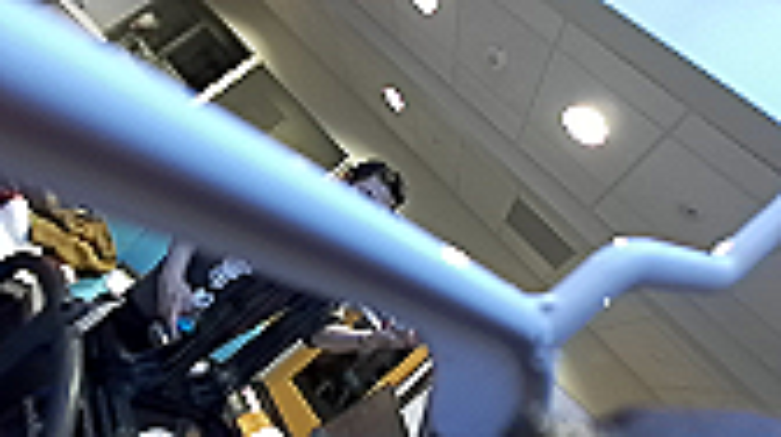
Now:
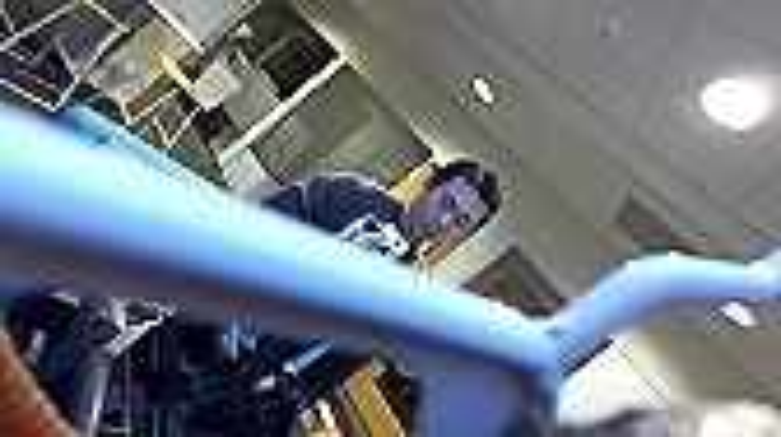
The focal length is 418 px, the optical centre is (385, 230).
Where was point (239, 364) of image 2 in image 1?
[175, 351]
